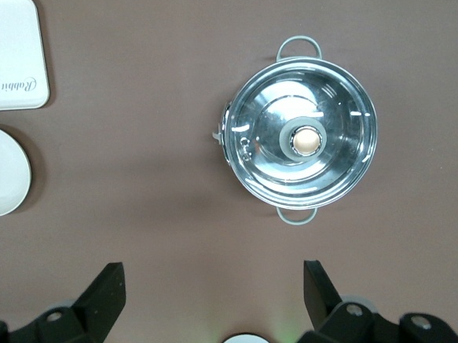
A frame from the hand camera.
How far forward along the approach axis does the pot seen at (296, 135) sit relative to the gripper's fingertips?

About 0.274 m

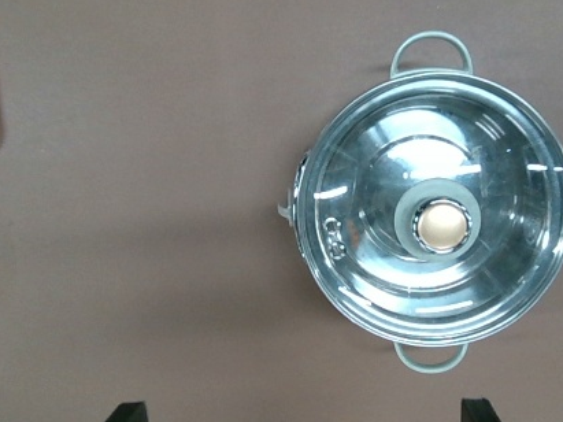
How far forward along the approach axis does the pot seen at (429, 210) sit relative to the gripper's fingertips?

About 0.253 m

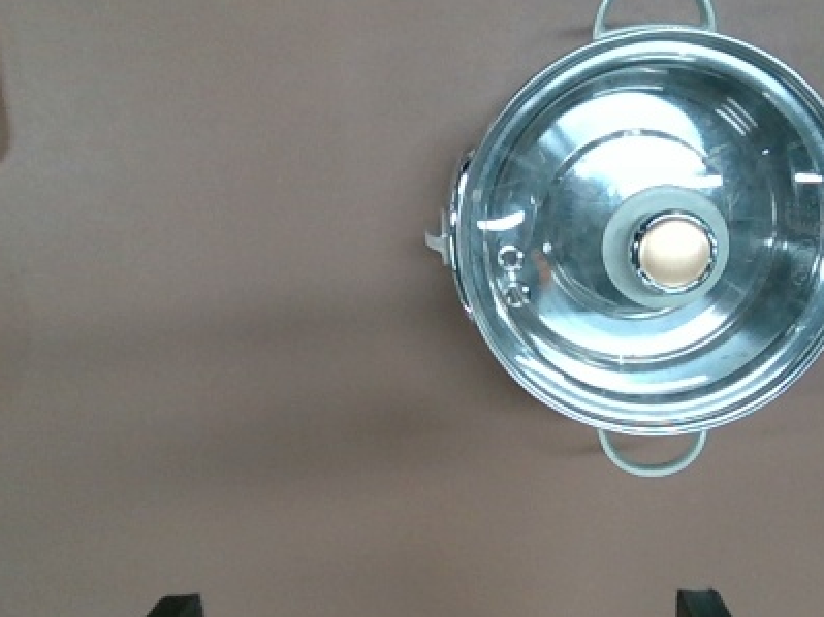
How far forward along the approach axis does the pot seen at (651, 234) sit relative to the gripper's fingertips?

About 0.269 m

